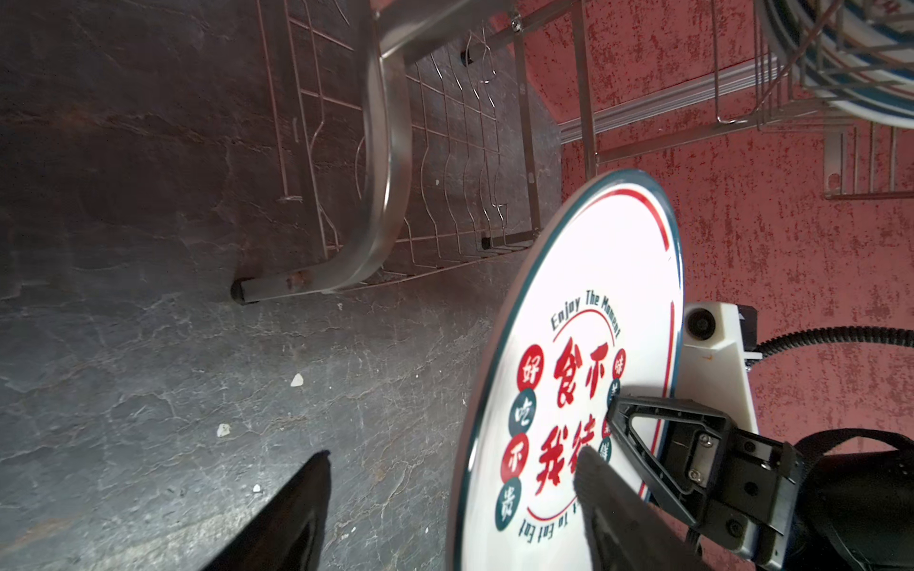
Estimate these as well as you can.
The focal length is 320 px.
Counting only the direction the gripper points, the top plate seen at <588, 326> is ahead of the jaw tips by 6 centimeters.
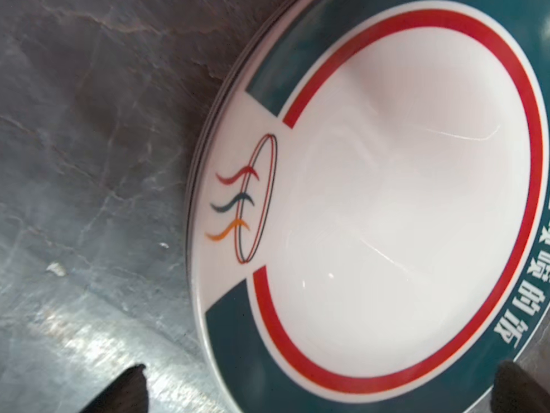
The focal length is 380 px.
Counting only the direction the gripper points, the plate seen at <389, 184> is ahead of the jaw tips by 8 centimeters.
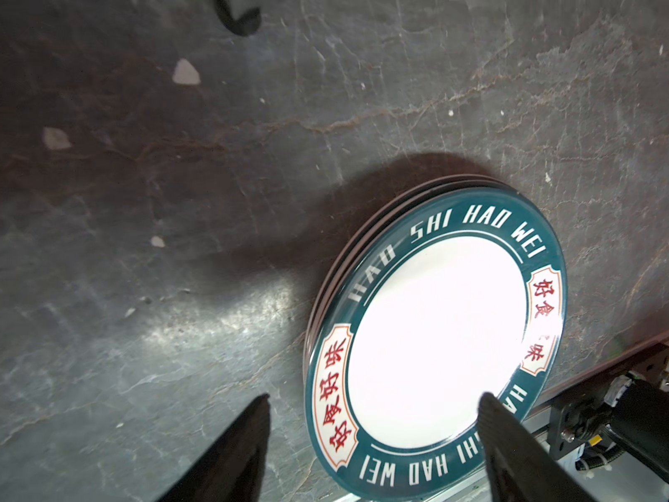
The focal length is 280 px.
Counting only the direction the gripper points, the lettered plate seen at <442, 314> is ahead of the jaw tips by 8 centimeters.
